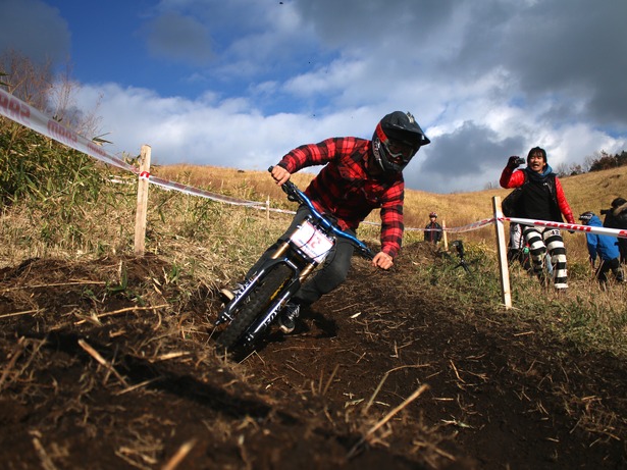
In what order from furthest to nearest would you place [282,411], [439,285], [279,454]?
[439,285], [282,411], [279,454]

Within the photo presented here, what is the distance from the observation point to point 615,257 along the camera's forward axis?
8.43m

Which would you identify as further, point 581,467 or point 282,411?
point 581,467

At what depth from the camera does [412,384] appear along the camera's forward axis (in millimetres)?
3806

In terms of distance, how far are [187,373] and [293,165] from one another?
2.25 metres

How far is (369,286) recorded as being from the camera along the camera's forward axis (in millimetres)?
7042

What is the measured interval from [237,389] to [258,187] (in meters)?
22.6

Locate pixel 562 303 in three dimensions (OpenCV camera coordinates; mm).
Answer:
(2968, 815, 5293)

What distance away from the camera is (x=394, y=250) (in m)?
4.01

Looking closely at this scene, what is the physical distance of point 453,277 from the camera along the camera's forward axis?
286 inches

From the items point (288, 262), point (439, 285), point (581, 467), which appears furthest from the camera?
point (439, 285)

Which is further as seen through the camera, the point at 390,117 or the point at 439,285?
the point at 439,285

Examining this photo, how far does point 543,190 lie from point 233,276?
4881 mm

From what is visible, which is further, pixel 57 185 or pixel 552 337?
pixel 57 185

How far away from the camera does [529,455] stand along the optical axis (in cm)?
294

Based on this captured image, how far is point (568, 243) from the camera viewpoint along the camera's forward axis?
1963 cm

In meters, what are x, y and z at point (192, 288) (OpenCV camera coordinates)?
(-1.22, 0.53, 4.49)

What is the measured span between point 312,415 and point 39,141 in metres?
5.08

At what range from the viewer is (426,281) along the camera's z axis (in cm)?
735

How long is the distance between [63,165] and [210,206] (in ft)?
7.40

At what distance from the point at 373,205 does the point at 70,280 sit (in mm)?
2763

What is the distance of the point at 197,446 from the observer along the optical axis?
1.53 meters

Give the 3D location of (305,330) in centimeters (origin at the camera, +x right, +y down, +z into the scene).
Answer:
(-9, 106, 492)
